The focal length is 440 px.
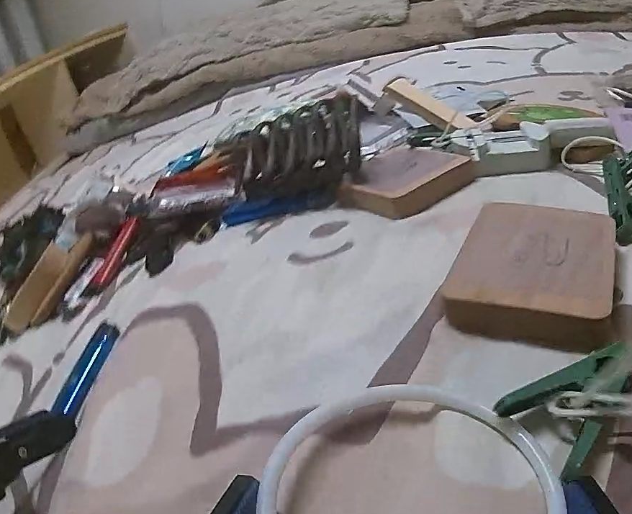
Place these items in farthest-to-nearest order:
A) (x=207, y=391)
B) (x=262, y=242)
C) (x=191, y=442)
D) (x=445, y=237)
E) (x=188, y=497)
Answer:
(x=262, y=242), (x=445, y=237), (x=207, y=391), (x=191, y=442), (x=188, y=497)

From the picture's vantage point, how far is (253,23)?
0.854 meters

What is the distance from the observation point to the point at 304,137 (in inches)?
11.37

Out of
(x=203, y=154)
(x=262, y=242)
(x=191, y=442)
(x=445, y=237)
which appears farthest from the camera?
(x=203, y=154)

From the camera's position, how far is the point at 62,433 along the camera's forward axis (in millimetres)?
190

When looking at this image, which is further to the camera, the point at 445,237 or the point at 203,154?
the point at 203,154

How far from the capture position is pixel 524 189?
0.231 m

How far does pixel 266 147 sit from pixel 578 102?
27.7cm

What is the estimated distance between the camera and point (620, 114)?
266 mm

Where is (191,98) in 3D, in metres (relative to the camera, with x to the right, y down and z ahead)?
(-0.269, -0.338, 0.874)

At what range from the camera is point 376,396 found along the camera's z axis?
13.6cm

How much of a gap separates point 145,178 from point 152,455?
19.51 inches

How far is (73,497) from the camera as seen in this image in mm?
155

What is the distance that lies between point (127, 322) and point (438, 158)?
21.7 cm

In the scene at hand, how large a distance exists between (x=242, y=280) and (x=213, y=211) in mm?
110

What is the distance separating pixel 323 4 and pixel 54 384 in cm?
85.8

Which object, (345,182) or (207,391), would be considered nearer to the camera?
(207,391)

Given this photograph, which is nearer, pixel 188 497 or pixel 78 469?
pixel 188 497

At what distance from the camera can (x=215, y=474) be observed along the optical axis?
5.43 inches

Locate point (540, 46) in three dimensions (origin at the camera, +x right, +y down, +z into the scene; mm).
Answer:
(311, -345, 569)

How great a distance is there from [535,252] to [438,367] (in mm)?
61

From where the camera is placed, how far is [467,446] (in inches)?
4.53

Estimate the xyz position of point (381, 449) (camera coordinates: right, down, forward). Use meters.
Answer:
(0.019, 0.058, 0.125)
